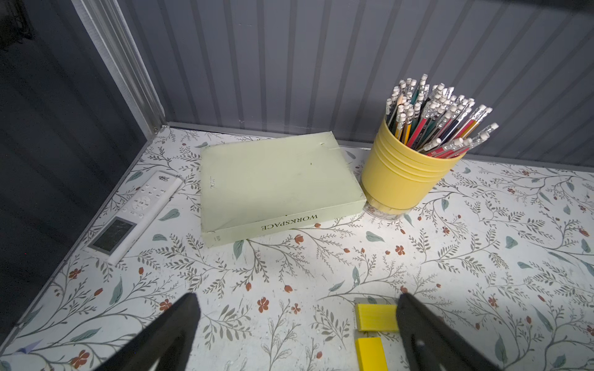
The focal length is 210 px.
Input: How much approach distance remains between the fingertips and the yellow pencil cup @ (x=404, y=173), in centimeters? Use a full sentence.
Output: For the fingertips to be even with the yellow pencil cup @ (x=404, y=173), the arm must advance 20.4 cm.
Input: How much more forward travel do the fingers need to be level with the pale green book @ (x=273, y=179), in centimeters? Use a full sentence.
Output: Along the tool axis, the pale green book @ (x=273, y=179) sits beyond the tool tip by 26.9 cm.
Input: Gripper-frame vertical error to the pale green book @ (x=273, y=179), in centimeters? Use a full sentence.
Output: In the end effector's frame, the vertical correction needed to align with the pale green book @ (x=273, y=179) is 7.1 cm down.
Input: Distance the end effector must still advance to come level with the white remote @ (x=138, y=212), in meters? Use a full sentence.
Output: Measured along the approach axis, the fingertips are short of the white remote @ (x=138, y=212) by 0.216 m.
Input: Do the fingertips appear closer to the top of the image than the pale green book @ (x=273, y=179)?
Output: No.
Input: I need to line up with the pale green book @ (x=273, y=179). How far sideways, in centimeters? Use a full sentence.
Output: Seen from the wrist camera, the pale green book @ (x=273, y=179) is offset from the fingertips by 4.0 cm to the left.
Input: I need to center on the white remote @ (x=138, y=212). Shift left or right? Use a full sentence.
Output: In this image, the white remote @ (x=138, y=212) sits on the gripper's left.
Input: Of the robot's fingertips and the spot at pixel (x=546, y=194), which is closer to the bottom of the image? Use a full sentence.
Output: The robot's fingertips are nearer the bottom of the image than the spot at pixel (x=546, y=194).
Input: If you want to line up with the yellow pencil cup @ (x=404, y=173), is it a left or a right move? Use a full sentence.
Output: With the gripper as reference, the yellow pencil cup @ (x=404, y=173) sits to the right.
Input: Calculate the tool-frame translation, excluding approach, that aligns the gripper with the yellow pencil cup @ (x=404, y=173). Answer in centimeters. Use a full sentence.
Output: Aligning the claw with the yellow pencil cup @ (x=404, y=173) in the gripper's frame takes 15.2 cm to the right and 3.0 cm down.
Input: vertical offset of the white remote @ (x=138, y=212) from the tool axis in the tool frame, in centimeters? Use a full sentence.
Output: The gripper's vertical error to the white remote @ (x=138, y=212), expressed in its own frame, is 10.0 cm down.
